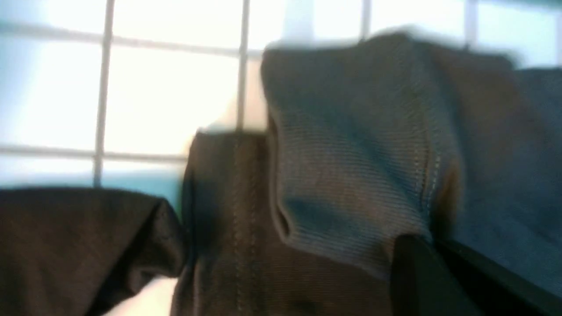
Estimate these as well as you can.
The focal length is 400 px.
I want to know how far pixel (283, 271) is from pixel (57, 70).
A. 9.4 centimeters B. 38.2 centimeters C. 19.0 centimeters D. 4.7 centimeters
A.
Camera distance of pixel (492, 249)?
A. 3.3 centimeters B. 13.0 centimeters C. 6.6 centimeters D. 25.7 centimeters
B.
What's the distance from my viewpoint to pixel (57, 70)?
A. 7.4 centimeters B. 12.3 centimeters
B.
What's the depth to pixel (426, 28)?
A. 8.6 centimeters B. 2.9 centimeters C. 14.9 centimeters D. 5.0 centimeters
C.
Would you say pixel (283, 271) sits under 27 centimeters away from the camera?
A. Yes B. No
A.
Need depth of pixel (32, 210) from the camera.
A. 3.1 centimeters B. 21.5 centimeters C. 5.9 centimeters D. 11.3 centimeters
D.
